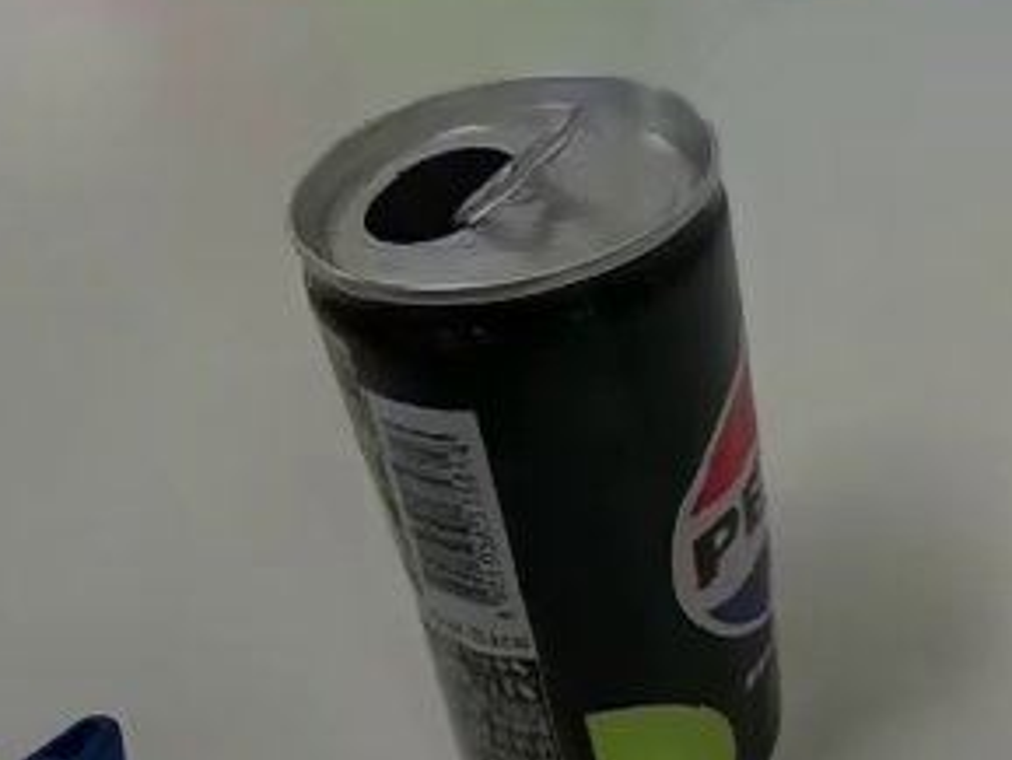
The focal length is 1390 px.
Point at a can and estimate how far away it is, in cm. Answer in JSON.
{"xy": [541, 348], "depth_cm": 14.8}
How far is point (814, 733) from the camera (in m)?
0.217
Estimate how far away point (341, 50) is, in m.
0.478
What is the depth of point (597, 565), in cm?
16.8
